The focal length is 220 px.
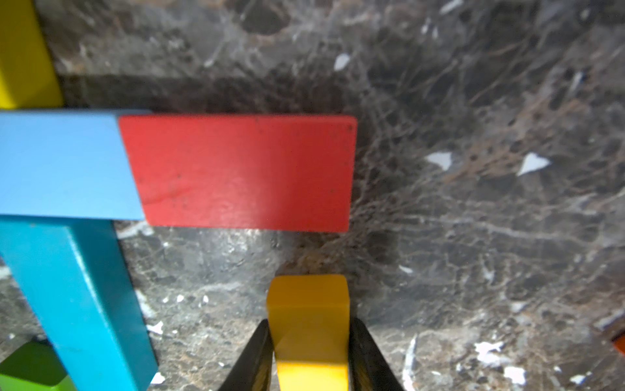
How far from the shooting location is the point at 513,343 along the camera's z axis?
9.7cm

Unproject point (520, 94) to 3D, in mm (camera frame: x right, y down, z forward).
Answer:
(59, -27, 61)

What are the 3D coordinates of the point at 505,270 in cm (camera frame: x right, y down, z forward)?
(7.4, 2.5, 8.3)

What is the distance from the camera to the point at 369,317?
96mm

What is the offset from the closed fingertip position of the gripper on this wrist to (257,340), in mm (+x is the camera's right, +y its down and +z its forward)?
(-19, -4, -18)

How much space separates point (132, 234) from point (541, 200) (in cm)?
14.6

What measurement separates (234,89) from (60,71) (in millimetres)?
51

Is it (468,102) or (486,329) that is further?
(486,329)

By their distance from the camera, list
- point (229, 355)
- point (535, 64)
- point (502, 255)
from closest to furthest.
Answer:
point (535, 64) → point (502, 255) → point (229, 355)

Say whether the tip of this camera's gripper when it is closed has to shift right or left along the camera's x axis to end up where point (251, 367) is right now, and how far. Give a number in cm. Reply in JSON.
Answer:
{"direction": "left", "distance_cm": 1.8}

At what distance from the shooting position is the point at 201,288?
0.094 meters

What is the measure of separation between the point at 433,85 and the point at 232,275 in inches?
3.68

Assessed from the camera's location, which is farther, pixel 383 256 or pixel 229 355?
pixel 229 355

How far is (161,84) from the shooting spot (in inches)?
2.54

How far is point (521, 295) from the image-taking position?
87 mm

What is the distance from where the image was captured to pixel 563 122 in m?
0.063

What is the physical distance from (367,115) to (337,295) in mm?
57

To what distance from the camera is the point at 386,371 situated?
0.065 metres

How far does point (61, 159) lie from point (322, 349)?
0.316 feet

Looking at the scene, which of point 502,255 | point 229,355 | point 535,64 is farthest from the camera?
point 229,355

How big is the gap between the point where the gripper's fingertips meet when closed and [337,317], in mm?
25

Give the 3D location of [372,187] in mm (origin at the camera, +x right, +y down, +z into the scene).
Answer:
(21, -4, 73)

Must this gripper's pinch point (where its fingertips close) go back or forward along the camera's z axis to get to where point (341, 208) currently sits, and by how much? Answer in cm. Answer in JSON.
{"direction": "back", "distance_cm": 3.6}

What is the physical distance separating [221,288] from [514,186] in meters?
0.113

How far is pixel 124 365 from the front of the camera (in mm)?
93

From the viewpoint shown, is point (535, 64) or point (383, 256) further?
point (383, 256)

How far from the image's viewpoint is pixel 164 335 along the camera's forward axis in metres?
0.107
